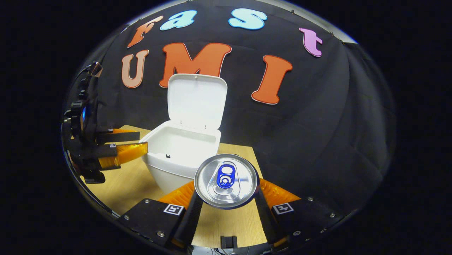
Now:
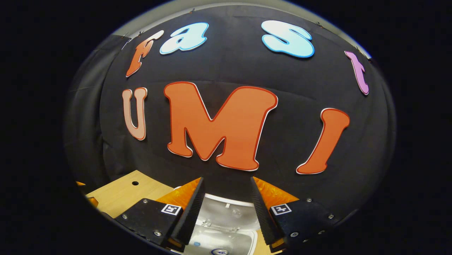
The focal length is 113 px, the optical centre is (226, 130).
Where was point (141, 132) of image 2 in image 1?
[137, 80]
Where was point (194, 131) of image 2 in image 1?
[180, 68]
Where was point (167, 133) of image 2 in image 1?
[160, 74]
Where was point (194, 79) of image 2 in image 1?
[184, 41]
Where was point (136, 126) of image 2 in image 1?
[133, 78]
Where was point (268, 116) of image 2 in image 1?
[226, 56]
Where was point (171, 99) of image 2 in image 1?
[167, 52]
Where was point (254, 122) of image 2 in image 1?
[217, 60]
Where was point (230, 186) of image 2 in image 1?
hidden
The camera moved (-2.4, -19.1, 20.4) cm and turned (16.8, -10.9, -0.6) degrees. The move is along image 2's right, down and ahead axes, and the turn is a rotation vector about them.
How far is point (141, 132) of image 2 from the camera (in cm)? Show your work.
Match in image 1: (137, 80)
Lens distortion: too large to triangulate
Depth ≈ 40.8 cm
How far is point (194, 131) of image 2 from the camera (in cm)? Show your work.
Match in image 1: (180, 68)
Lens distortion: too large to triangulate
Depth ≈ 33.1 cm
